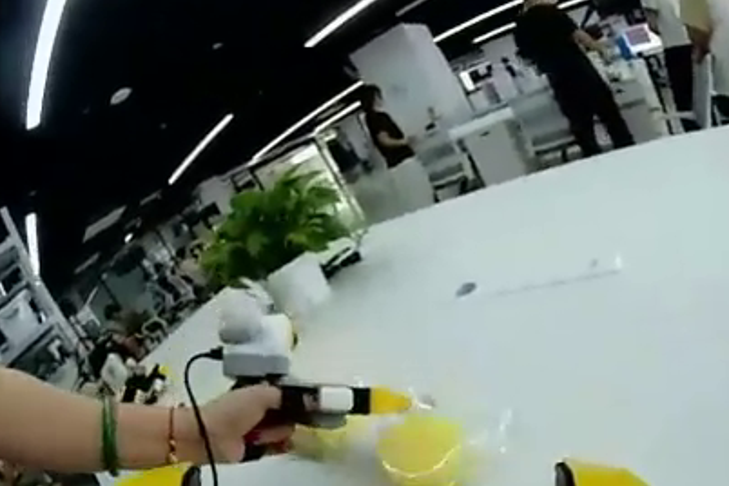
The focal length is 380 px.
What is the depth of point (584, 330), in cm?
37.8
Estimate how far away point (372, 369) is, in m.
0.547
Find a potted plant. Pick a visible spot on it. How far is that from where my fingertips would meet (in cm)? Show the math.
Where the fingertips would meet: at (409, 457), depth ≈ 12.8 cm
Potted plant: at (276, 225), depth ≈ 82.2 cm
Ahead = object depth − fingertip depth = 82.2 − 12.8 = 69.4 cm
Right of the fingertips ≈ -23.7 cm
Down from the fingertips ≈ -22.4 cm
Straight-line distance = √(ahead² + right² + down²) = √(69.4² + (-23.7)² + (-22.4)²) = 76.7 cm
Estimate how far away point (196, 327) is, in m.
1.494
